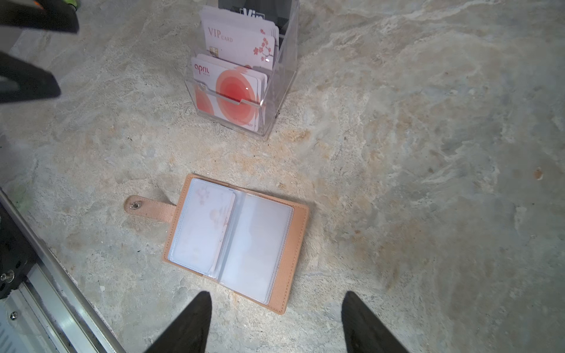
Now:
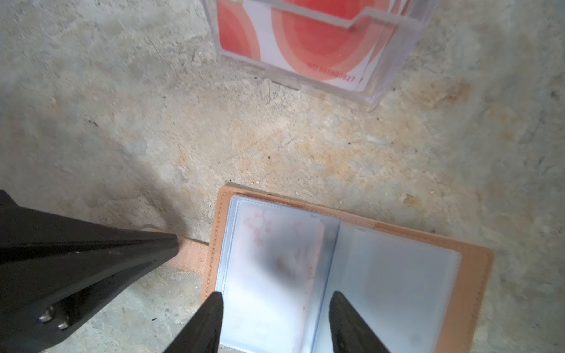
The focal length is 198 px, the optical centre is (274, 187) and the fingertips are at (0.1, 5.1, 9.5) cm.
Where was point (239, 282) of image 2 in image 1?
[188, 226]
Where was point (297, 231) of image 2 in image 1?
[222, 197]
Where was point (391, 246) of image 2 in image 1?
[263, 205]
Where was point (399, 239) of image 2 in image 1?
[267, 201]
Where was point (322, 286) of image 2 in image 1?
[231, 229]
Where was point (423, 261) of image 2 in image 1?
[277, 212]
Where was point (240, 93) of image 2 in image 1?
[205, 129]
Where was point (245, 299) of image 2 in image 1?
[190, 235]
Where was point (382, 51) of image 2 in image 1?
[259, 114]
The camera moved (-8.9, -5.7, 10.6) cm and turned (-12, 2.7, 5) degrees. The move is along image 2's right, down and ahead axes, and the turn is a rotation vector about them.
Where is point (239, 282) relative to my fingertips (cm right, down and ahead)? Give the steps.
In image 1: (188, 226)
Lens distortion: small
Corrected for the turn = (188, 226) rotated by (12, -2.7, -5) degrees = (181, 192)
Disparity in y = 192 - 282 = -90 px
Pixels from centre = 192 - 187 = 5 px
Depth = (focal length · move down - pixels from centre · move ahead) / disparity = (198 · (-5.7) - 5 · 10.6) / (-90) = (-1128.6 - 53) / (-90) = -1181.6 / (-90) = 13.1 cm
Right of the camera ≈ -2.3 cm
Down from the camera ≈ 5.9 cm
From the fingertips = (right, down, depth) - fingertips = (-2.3, 5.9, 13.1) - (0.1, 5.1, 9.5) = (-2.4, 0.8, 3.6) cm
Between the fingers? no
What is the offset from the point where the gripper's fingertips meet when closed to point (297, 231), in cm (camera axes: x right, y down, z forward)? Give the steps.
In image 1: (222, 197)
Lens distortion: small
Corrected for the turn = (222, 197) rotated by (12, -2.7, -5) degrees = (211, 160)
Disparity in x = 211 - 297 = -86 px
Pixels from centre = 211 - 274 = -63 px
Depth = (focal length · move right - pixels from centre · move ahead) / disparity = (198 · (-8.9) - (-63) · 10.6) / (-86) = (-1762.2 - (-667.8)) / (-86) = -1094.4 / (-86) = 12.7 cm
Right of the camera ≈ 1.5 cm
Down from the camera ≈ 2.6 cm
From the fingertips = (right, down, depth) - fingertips = (1.5, 2.6, 12.7) - (0.1, 5.1, 9.5) = (1.4, -2.5, 3.2) cm
Between the fingers? no
